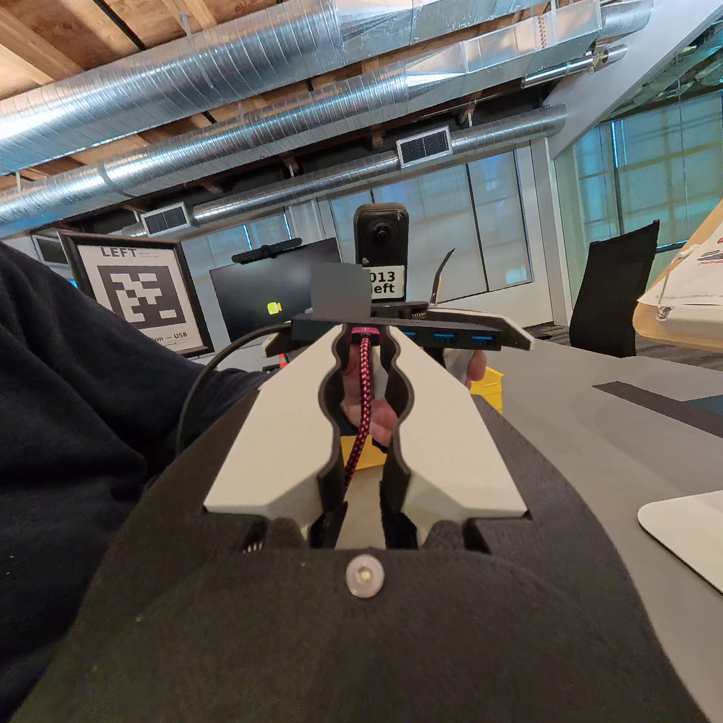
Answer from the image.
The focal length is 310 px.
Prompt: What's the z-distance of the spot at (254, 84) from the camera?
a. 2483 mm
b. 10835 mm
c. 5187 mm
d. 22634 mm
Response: a. 2483 mm

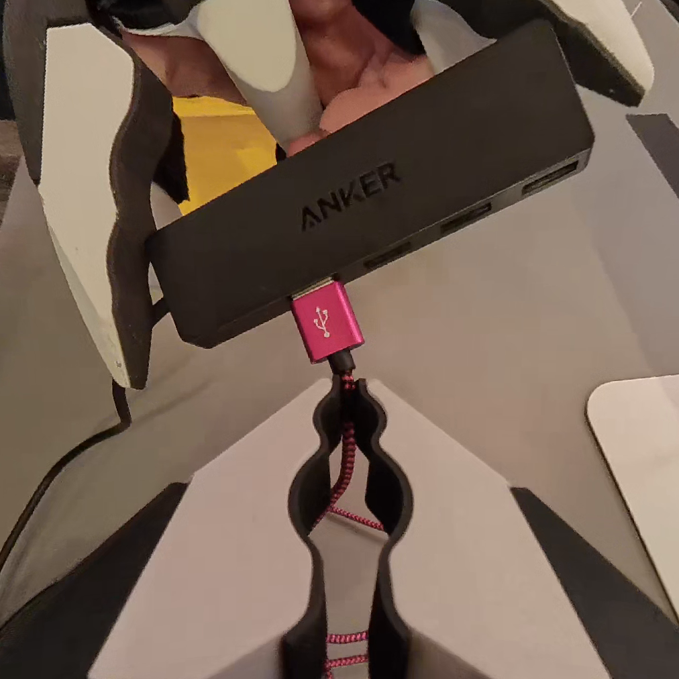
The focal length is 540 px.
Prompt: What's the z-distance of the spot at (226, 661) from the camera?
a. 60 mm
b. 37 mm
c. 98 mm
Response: a. 60 mm

